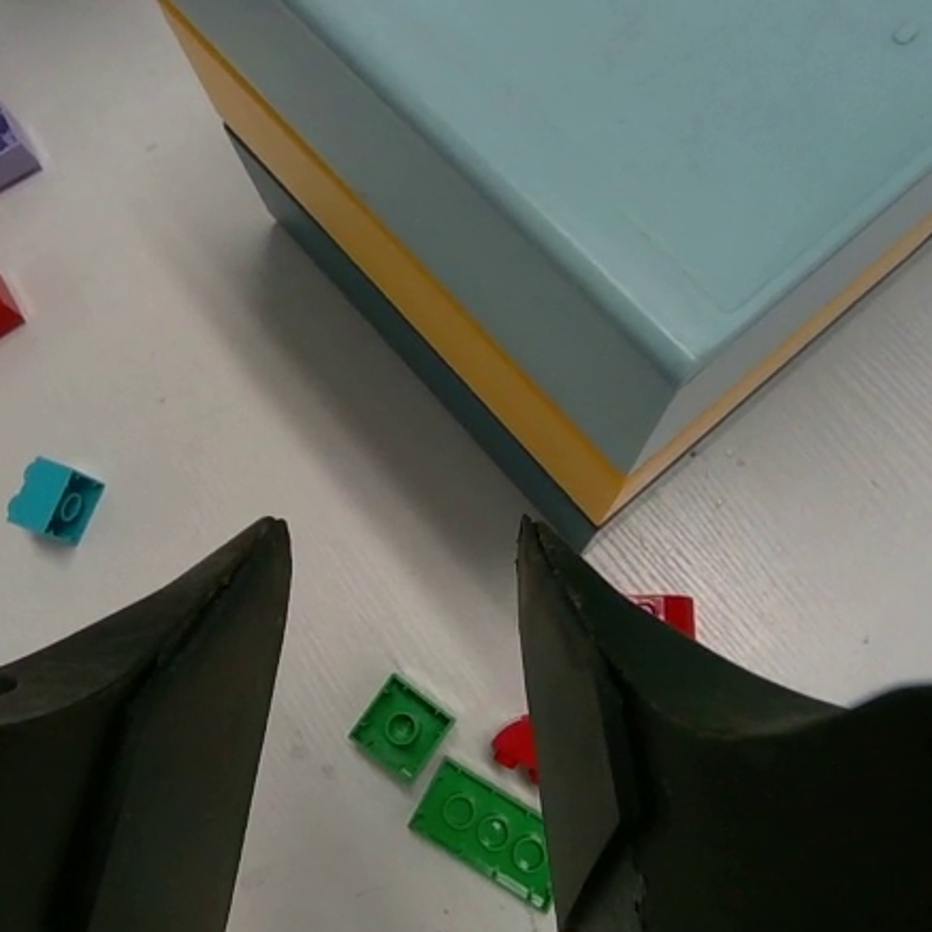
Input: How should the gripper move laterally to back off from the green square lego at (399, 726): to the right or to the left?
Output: right
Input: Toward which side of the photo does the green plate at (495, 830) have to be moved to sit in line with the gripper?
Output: left
